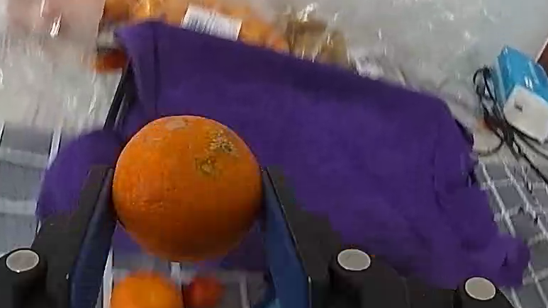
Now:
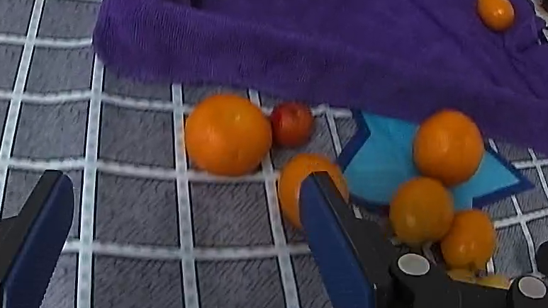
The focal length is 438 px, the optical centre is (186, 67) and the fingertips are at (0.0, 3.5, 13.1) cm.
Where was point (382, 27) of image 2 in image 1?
[310, 181]
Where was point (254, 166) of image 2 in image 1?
out of view
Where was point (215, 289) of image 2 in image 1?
out of view
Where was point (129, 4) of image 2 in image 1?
[68, 182]
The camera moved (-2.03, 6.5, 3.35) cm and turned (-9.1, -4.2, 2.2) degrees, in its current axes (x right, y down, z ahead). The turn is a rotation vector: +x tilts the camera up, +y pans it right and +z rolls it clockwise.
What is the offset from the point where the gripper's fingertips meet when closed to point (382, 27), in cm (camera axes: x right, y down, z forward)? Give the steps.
Match in image 1: (310, 181)
Lens distortion: too large to triangulate
Depth ≈ 29.2 cm
Right of the camera ≈ 14.1 cm
Down from the camera ≈ -2.8 cm
From the fingertips = (right, down, depth) − fingertips = (14.1, -2.8, 29.2) − (0.0, 3.5, 13.1) = (14.1, -6.3, 16.1) cm
Would the fingertips close on that exact spot? no
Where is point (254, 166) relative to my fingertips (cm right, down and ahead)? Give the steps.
Match in image 1: out of view, so can't triangulate
Depth ≈ 19.3 cm
Right of the camera ≈ 3.1 cm
Down from the camera ≈ 4.5 cm
From the fingertips = (right, down, depth) − fingertips = (3.1, 4.5, 19.3) − (0.0, 3.5, 13.1) = (3.1, 1.0, 6.2) cm
Would the fingertips close on that exact spot? no
